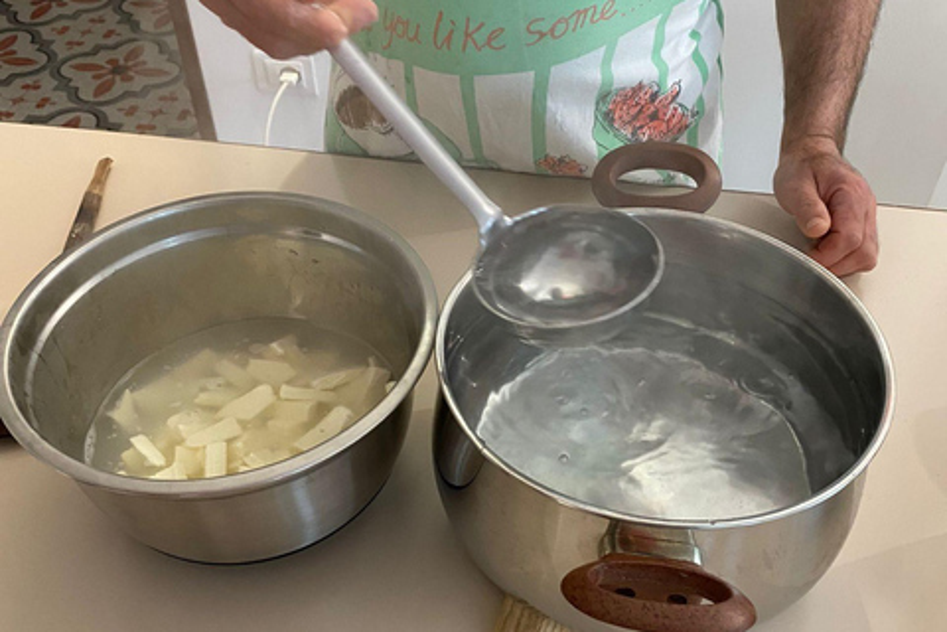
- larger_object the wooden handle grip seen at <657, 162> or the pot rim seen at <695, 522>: The pot rim.
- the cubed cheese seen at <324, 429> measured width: 11 mm.
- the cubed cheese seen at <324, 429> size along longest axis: 39 mm.
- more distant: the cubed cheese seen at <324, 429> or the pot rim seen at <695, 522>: The cubed cheese.
